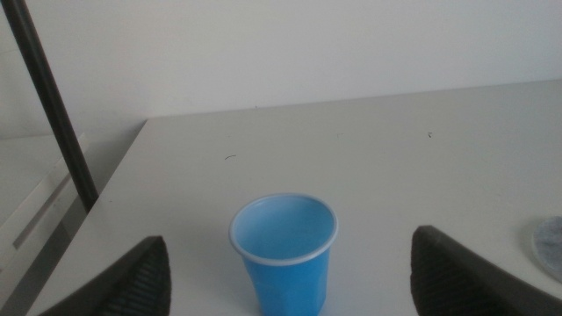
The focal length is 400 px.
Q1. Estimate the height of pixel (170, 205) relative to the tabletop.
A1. Roughly 0 inches.

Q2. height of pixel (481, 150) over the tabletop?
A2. Roughly 0 inches.

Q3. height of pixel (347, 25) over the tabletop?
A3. Roughly 5 inches.

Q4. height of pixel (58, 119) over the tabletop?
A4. Roughly 4 inches.

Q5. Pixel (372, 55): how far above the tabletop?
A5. Roughly 3 inches.

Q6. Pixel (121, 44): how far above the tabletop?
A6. Roughly 5 inches.

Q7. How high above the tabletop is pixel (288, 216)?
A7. Roughly 2 inches.

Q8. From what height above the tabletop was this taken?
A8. Roughly 10 inches.

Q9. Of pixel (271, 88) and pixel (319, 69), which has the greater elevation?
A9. Pixel (319, 69).

